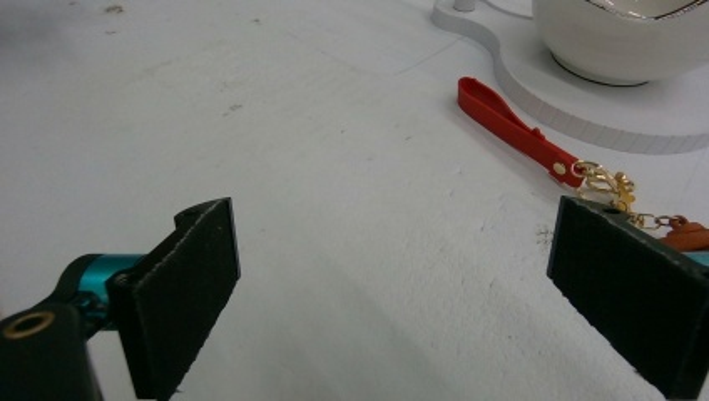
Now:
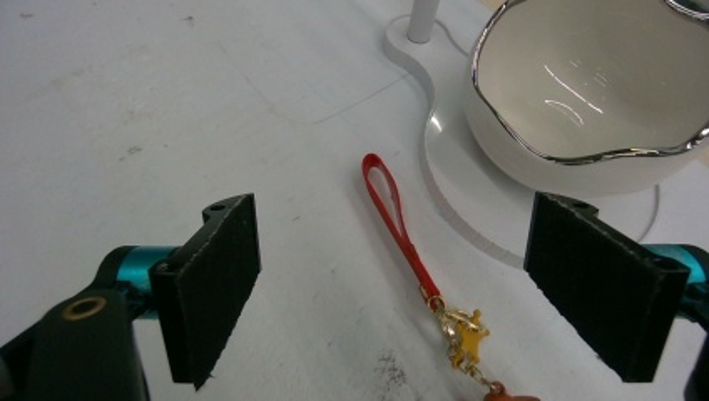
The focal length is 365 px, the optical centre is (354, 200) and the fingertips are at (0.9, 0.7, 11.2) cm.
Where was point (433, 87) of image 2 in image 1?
[495, 35]
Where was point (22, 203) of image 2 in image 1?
[139, 154]
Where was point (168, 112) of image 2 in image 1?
[258, 80]
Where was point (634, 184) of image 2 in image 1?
out of view
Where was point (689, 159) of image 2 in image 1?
out of view
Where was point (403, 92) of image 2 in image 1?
[465, 48]
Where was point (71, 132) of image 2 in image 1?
[172, 102]
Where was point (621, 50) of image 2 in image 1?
out of view
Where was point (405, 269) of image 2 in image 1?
[527, 162]
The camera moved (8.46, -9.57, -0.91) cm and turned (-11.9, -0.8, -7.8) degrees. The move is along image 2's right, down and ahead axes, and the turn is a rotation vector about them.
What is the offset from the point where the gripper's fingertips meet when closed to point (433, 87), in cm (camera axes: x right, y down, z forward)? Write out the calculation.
In image 1: (495, 35)
Lens distortion: small
With the camera's turn undone = (495, 35) rotated by (11.9, 0.8, 7.8) degrees = (548, -43)
Disparity in y = -43 − 87 = -130 px
Pixels from centre = -43 − 200 = -243 px
Depth = (focal length × move down − pixels from centre × move ahead) ÷ disparity = (365 × (-9.57) − (-243) × (-0.91)) ÷ (-130) = (-3493.05 − 221.13) ÷ (-130) = -3714.18 ÷ (-130) = 28.6 cm
Right of the camera = (x − centre x) × depth ÷ focal length = (433 − 354) × 28.6 ÷ 365 = 6.2 cm
Down from the camera = (y − centre y) × depth ÷ focal length = (87 − 200) × 28.6 ÷ 365 = -8.9 cm
Offset = (right, down, depth) − fingertips = (6.2, -8.9, 28.6) − (0.9, 0.7, 11.2) = (5.3, -9.6, 17.4) cm
Between the fingers? no
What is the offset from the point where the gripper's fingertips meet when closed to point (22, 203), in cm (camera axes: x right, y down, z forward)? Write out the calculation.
In image 1: (139, 154)
Lens distortion: small
With the camera's turn undone = (139, 154) rotated by (11.9, 0.8, 7.8) degrees = (147, 44)
Disparity in y = 44 − 203 = -159 px
Pixels from centre = 44 − 200 = -156 px
Depth = (focal length × move down − pixels from centre × move ahead) ÷ disparity = (365 × (-9.57) − (-156) × (-0.91)) ÷ (-159) = (-3493.05 − 141.96) ÷ (-159) = -3635.01 ÷ (-159) = 22.9 cm
Right of the camera ≈ -21.0 cm
Down from the camera ≈ 0.2 cm
Offset = (right, down, depth) − fingertips = (-21.0, 0.2, 22.9) − (0.9, 0.7, 11.2) = (-21.9, -0.5, 11.7) cm
Between the fingers? no
